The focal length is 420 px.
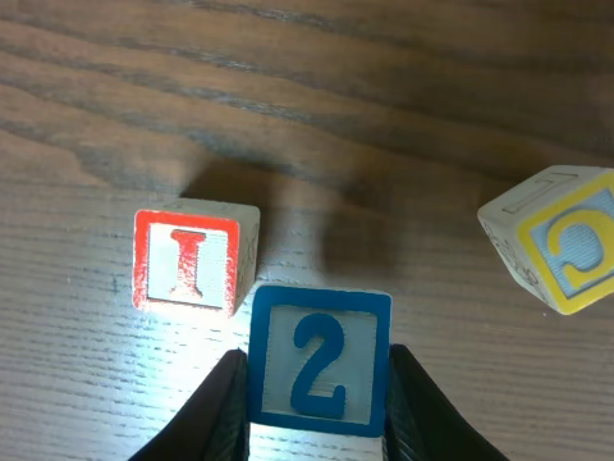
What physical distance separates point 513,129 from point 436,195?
3.1 cm

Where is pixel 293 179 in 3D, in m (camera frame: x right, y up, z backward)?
(-0.004, 0.017, -0.140)

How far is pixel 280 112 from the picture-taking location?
13.7 centimetres

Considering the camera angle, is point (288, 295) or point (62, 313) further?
point (62, 313)

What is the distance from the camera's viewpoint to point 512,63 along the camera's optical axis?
0.422 feet

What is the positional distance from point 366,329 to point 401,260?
6.2 cm

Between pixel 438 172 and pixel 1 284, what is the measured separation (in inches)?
6.45

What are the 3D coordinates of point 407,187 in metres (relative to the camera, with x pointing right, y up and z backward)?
(0.033, 0.014, -0.138)

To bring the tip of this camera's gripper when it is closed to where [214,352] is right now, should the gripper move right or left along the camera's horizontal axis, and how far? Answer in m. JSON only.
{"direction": "left", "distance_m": 0.034}

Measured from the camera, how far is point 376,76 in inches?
5.21

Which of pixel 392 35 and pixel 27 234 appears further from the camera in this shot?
pixel 27 234

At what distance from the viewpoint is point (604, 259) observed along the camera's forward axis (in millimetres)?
107

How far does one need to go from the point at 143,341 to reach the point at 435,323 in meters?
0.107

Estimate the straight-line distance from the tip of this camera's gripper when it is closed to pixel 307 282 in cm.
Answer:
5.3

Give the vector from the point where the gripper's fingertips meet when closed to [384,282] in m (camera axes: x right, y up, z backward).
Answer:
(0.027, 0.016, -0.049)

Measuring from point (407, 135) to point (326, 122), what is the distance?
0.027 metres

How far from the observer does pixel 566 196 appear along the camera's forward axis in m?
0.105

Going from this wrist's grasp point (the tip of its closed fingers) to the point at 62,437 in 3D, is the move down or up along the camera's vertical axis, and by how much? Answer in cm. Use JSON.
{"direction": "down", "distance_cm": 4.8}

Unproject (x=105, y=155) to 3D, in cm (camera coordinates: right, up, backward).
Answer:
(-7.0, 2.6, -14.4)

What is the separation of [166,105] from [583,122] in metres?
0.135

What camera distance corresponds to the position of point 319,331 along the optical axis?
0.085 meters

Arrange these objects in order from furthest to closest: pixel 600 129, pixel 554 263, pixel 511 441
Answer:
pixel 511 441, pixel 600 129, pixel 554 263

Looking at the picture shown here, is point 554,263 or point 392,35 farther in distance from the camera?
point 392,35

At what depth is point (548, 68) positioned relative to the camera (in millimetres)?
128

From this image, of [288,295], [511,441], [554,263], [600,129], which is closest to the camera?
[288,295]

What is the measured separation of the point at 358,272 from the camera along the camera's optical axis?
0.144 m

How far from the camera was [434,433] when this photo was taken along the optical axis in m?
0.060
